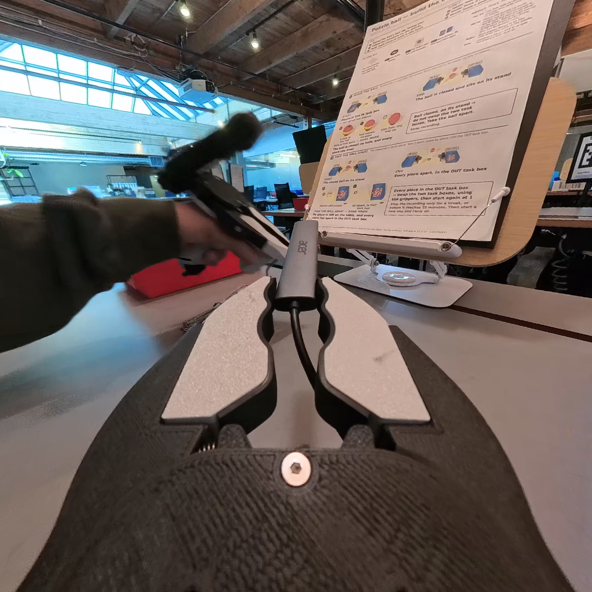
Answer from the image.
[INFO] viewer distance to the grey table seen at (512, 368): 254 millimetres
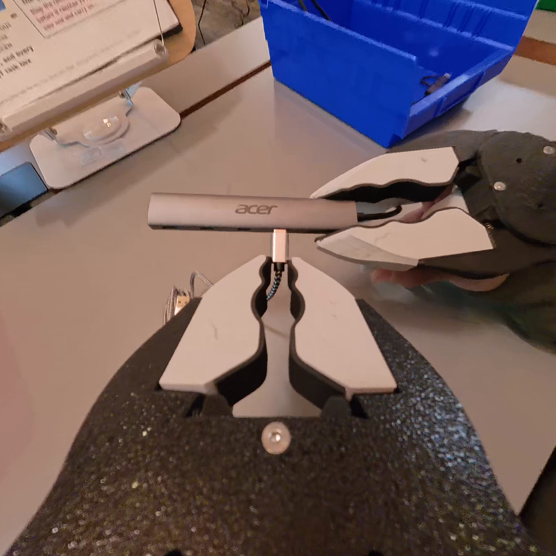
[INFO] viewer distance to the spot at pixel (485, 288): 167 millimetres
